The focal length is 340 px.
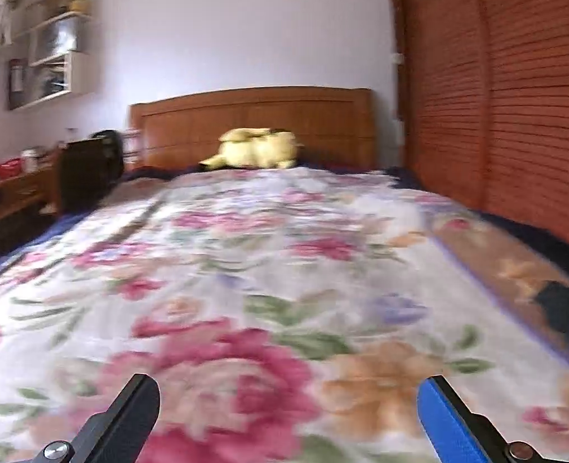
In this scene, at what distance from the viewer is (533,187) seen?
27.55 inches

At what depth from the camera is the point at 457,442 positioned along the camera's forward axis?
0.240 feet

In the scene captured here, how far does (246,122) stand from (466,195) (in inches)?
47.50

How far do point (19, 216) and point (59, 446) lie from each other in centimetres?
187.7

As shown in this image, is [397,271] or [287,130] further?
[287,130]

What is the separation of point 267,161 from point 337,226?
794 millimetres

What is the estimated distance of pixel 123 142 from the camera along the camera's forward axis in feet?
5.97

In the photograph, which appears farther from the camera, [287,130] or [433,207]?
[287,130]

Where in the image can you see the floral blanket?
[268, 295]

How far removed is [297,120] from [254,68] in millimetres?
413

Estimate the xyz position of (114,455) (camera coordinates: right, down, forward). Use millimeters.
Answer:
(-45, 56, 67)

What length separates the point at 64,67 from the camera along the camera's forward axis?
1.60 m

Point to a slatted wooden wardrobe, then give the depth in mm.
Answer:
[554,99], 576 mm

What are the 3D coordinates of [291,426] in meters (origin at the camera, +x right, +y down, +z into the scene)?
(0.006, 0.177, 0.280)

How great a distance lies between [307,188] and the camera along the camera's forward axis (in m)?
1.44

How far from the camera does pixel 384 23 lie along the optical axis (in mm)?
1758

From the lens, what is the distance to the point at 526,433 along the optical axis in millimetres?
232

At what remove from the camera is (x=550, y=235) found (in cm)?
60.0

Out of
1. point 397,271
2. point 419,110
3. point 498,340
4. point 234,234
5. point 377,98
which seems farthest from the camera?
point 377,98

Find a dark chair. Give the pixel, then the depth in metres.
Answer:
(90, 166), 1.413 metres

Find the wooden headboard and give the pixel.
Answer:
[251,122]
